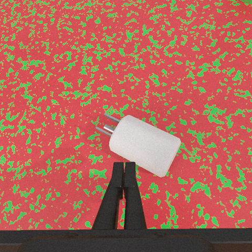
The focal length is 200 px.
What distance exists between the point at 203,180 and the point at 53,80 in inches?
6.64

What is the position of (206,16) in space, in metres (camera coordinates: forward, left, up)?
(0.203, -0.083, 0.113)

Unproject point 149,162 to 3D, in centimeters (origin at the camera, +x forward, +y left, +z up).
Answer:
(14.0, -1.7, -2.5)

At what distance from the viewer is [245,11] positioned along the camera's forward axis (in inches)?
7.76

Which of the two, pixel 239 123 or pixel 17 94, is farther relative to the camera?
pixel 17 94

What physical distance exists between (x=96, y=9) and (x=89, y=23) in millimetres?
21

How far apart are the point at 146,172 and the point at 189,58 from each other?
11.5cm

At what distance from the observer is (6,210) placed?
17.2 cm

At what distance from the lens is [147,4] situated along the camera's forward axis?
22.3 cm

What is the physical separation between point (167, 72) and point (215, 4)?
0.10m

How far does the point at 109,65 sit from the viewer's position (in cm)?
20.4

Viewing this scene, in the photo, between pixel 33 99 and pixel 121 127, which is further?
pixel 33 99

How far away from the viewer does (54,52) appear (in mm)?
223

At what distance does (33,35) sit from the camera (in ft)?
0.78

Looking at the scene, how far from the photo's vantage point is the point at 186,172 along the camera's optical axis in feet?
0.51

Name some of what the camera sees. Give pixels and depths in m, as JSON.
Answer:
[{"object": "charger", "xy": [142, 144], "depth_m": 0.142}]

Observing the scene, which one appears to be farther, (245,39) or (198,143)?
(245,39)

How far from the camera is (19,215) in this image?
0.553 ft
